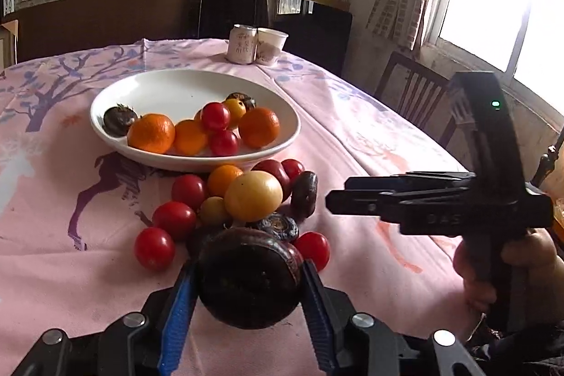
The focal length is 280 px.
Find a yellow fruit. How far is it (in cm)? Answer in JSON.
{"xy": [252, 197], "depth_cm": 19.6}
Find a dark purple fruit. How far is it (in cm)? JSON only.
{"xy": [247, 271], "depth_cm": 10.7}
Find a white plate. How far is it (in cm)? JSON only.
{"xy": [176, 94], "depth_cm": 39.1}
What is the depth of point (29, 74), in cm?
42.9
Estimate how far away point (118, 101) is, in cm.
32.8
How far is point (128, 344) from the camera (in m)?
0.065
